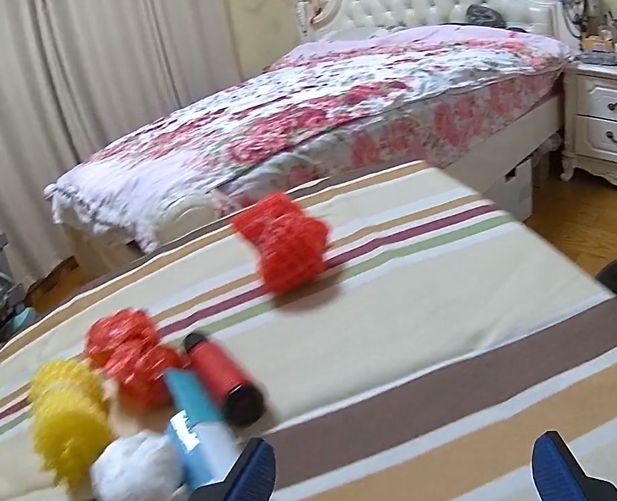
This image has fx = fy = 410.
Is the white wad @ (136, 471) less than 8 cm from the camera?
no

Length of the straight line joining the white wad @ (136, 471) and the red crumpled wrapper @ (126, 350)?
87 mm

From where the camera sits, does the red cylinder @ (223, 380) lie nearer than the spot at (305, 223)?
yes

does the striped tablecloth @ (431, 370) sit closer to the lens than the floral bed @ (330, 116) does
yes

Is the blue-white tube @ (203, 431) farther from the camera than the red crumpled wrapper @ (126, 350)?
no

